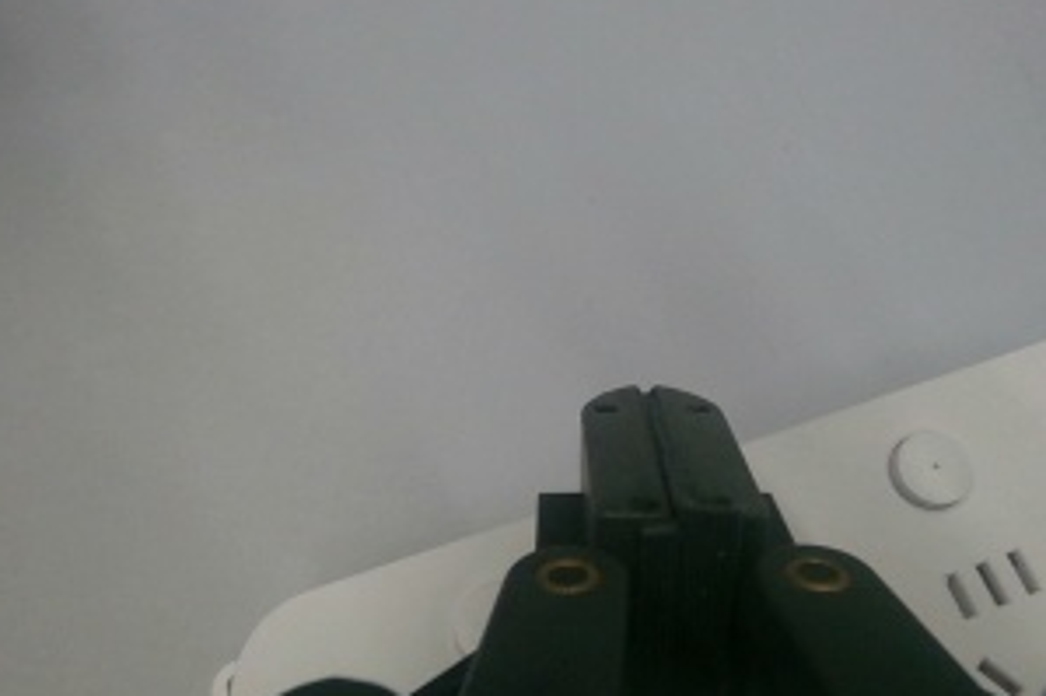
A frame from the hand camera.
[request] The round button at (932, 473): how wide in centimeters?
[reply] 1.4 cm
[request] Could you estimate how far the round button at (932, 473) is from the camera?
(A) 13.6 cm
(B) 4.5 cm
(C) 7.8 cm
[reply] (A) 13.6 cm
